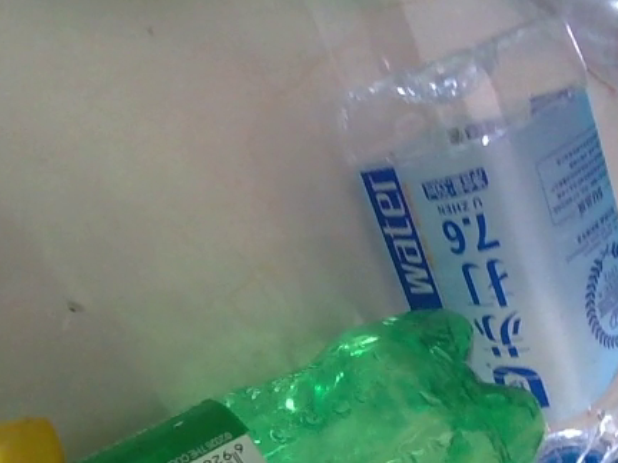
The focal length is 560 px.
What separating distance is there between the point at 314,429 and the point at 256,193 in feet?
0.22

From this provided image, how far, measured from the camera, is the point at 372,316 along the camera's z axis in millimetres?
176

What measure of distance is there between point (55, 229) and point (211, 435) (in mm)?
60

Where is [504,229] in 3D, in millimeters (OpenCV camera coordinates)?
(47, -1, 134)

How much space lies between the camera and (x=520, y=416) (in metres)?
0.13

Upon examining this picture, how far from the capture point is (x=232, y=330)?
0.15m

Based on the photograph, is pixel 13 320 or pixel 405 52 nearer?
pixel 13 320

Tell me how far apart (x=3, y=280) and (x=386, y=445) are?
0.09 meters

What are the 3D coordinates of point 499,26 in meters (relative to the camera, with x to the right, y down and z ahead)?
(0.071, -0.076, 0.207)

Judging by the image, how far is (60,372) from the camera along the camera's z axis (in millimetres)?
131

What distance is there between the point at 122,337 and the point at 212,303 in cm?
2.4

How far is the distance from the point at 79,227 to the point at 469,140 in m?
0.09

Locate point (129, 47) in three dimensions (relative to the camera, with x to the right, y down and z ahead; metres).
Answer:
(-0.044, -0.045, 0.139)

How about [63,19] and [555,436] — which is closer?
[63,19]

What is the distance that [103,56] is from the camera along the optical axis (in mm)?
136

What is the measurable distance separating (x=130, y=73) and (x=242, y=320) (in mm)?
70

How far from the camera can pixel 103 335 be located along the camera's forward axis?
136 mm

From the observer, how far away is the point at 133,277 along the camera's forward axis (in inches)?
5.49

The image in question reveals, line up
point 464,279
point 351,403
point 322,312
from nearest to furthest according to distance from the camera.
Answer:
point 351,403
point 464,279
point 322,312

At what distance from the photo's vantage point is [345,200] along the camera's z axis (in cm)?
17.1

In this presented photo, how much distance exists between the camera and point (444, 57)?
0.19 m

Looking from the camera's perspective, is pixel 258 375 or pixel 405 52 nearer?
pixel 258 375

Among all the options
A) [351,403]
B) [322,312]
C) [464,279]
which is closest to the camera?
[351,403]
